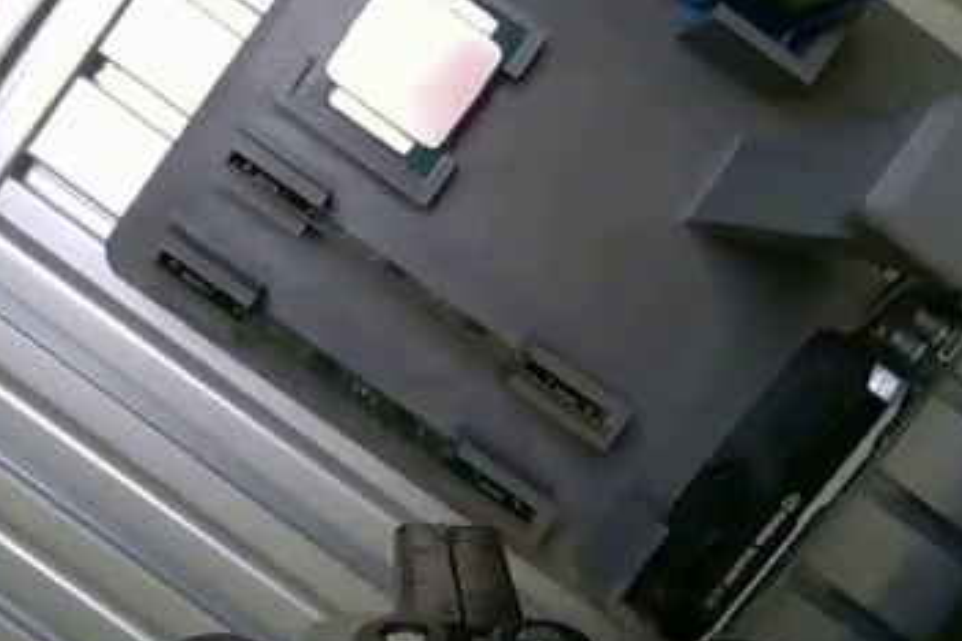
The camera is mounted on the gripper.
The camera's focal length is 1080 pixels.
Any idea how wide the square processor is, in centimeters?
Approx. 4.3 cm
